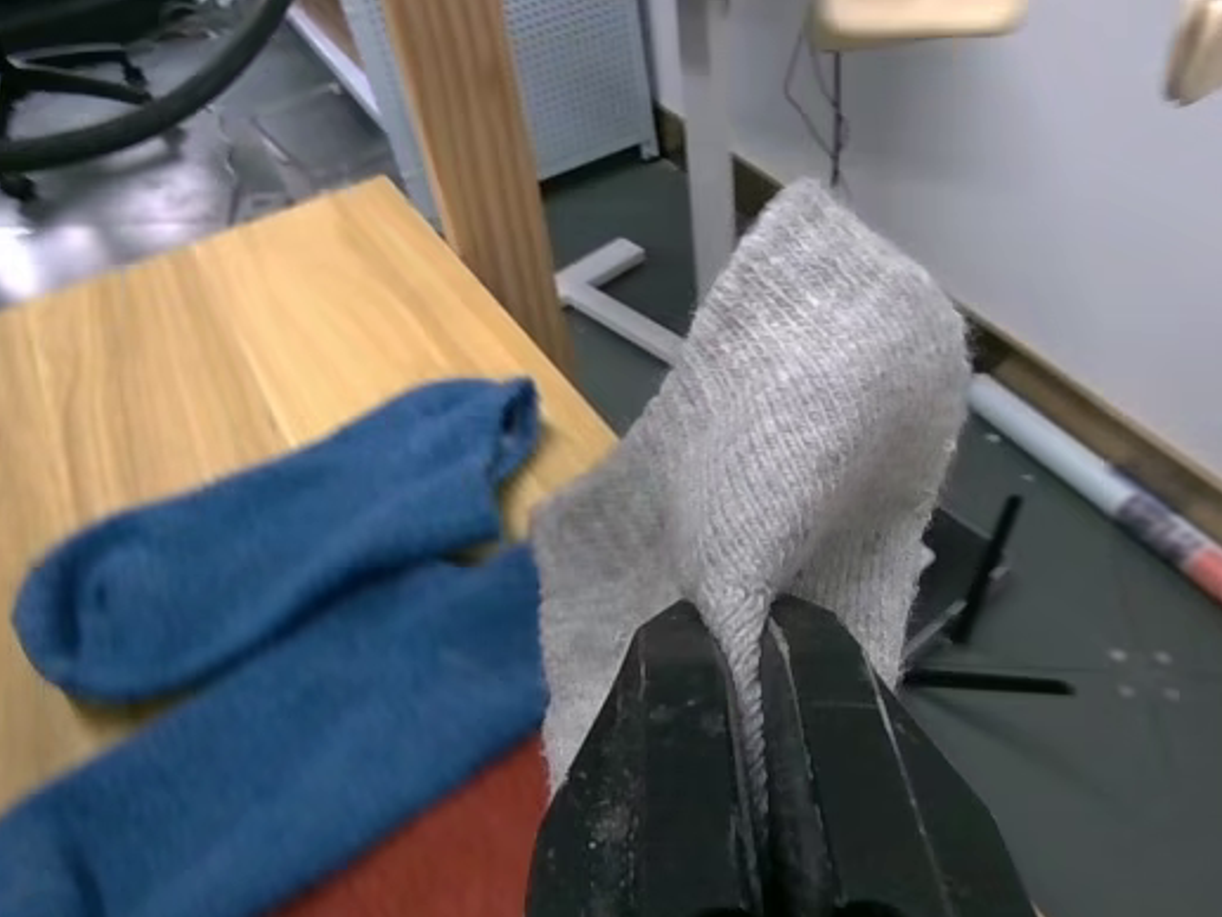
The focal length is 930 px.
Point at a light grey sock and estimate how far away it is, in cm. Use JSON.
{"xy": [807, 410], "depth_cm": 9.5}
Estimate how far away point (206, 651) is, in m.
0.276
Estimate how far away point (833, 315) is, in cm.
9.8
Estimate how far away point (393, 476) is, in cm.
32.2
